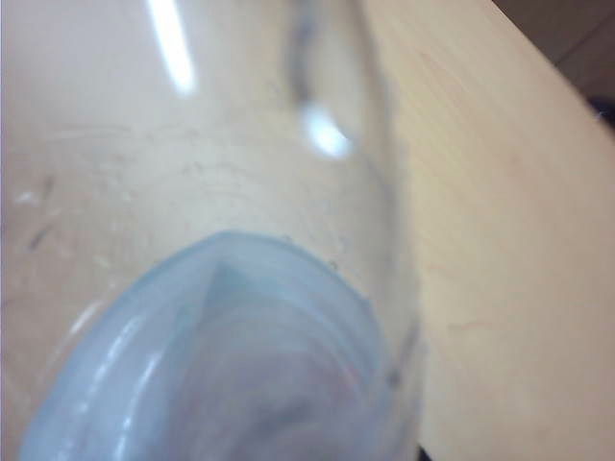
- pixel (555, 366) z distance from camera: 0.33m
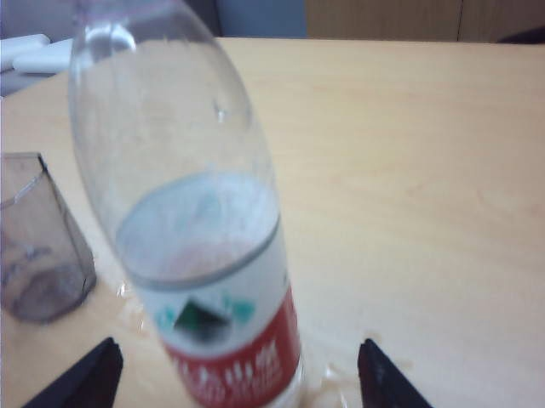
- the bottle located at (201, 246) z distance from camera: 0.13m
